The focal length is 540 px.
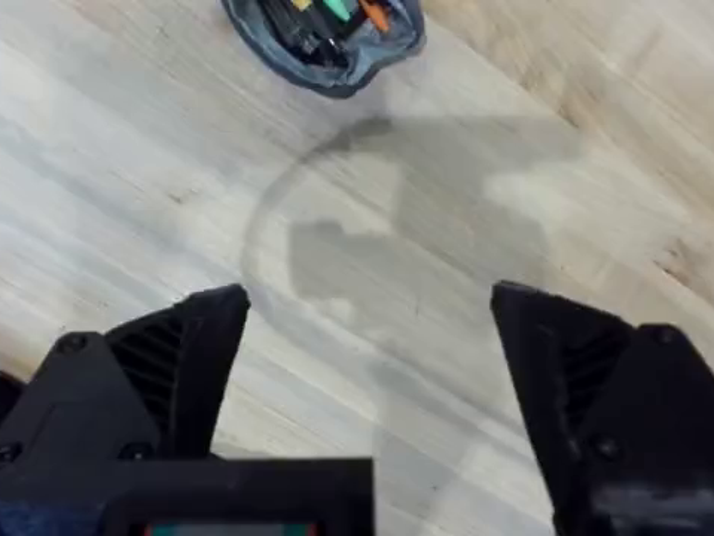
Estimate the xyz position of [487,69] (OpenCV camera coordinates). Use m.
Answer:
(0.094, -0.143, 0.387)

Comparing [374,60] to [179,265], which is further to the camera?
[179,265]

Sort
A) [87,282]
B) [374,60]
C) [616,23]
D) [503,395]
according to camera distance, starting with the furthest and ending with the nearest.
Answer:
[503,395], [87,282], [616,23], [374,60]

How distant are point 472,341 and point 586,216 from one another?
132 millimetres

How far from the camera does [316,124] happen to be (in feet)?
1.299

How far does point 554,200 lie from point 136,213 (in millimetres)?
316

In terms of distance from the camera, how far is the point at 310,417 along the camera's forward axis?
45.5 centimetres

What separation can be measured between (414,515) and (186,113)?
382mm

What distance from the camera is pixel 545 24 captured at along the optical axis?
380mm

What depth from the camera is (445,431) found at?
0.459 metres

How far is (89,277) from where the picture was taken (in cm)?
42.3

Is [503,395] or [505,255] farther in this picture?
[503,395]

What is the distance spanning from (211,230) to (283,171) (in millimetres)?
71

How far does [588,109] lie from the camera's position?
0.395 m

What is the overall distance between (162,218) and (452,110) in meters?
0.230

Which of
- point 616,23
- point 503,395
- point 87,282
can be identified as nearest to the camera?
point 616,23

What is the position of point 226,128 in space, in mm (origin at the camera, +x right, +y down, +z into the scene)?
(-95, -102, 396)

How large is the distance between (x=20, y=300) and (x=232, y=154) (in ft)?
0.669

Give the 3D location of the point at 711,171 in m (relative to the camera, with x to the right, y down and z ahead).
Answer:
(0.269, -0.073, 0.407)

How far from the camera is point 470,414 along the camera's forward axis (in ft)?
1.494

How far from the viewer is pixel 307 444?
461 millimetres

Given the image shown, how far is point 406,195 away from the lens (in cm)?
40.9
